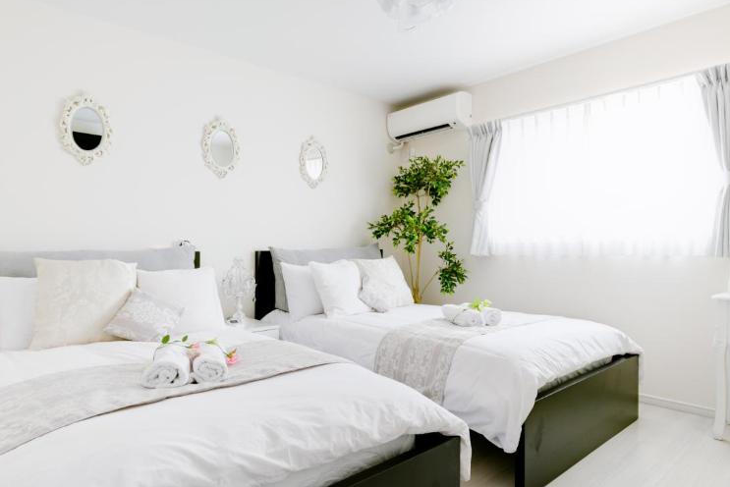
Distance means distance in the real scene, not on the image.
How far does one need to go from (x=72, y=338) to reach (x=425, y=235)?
3.09m

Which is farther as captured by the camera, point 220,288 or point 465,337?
point 220,288

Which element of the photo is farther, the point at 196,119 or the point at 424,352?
the point at 196,119

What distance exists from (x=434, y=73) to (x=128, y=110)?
2517mm

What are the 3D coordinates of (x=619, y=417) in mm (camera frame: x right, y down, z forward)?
(1446, 1005, 2780)

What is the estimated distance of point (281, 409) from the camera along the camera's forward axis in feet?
4.15

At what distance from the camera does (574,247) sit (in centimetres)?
365

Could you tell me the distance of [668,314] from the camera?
3.28 m

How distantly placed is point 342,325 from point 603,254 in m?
2.05

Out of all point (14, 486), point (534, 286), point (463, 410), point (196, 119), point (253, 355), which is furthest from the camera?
point (534, 286)

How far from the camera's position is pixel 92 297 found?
79.2 inches

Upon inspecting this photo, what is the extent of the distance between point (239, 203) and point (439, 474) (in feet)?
8.23

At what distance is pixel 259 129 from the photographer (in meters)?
3.56

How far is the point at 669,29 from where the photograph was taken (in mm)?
3238

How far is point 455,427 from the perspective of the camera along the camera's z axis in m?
1.65

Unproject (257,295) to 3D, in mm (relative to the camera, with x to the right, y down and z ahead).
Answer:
(-879, 415, 3514)

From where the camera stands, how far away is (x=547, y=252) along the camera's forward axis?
3789 mm

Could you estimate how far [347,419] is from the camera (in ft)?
4.37

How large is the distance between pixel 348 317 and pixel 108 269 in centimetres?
154

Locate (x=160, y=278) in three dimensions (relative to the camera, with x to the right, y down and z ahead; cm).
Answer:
(-112, 19, 232)

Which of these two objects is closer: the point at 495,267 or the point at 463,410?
the point at 463,410

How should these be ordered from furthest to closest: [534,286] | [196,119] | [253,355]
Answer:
1. [534,286]
2. [196,119]
3. [253,355]

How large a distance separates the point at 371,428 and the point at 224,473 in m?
0.49
